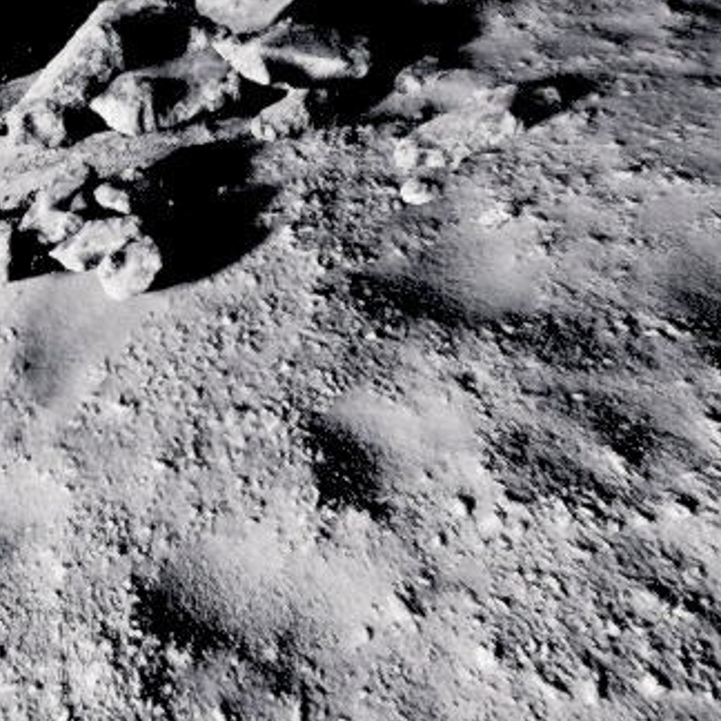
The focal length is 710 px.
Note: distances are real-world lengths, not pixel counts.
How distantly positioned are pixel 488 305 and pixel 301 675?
2.22 m

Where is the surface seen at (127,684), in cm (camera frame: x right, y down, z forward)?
(-99, 138, 280)

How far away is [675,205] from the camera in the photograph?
4.33 meters

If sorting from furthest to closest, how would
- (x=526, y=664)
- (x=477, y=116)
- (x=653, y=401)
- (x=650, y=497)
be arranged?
1. (x=477, y=116)
2. (x=653, y=401)
3. (x=650, y=497)
4. (x=526, y=664)

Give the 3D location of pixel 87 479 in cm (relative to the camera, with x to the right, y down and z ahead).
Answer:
(-151, 66, 370)

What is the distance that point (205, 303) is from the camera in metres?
4.61

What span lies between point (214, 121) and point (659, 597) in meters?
5.40

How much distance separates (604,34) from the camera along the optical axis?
6.35 meters

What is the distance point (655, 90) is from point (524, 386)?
2.94m

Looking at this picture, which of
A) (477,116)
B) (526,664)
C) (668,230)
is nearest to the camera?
(526,664)

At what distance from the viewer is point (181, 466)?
3.64 m

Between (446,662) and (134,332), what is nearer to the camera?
(446,662)

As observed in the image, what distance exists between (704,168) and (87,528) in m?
4.02

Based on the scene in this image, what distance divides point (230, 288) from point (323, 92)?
207 centimetres

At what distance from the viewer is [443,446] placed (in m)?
3.42

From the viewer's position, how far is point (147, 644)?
9.60 ft

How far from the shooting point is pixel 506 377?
366 centimetres

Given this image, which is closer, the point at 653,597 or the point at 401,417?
the point at 653,597

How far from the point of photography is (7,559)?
11.3 ft

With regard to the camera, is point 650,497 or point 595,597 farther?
point 650,497

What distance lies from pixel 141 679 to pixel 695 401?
2.69 metres

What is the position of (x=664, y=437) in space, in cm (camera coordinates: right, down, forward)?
(127, 35, 324)

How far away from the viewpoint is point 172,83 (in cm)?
593
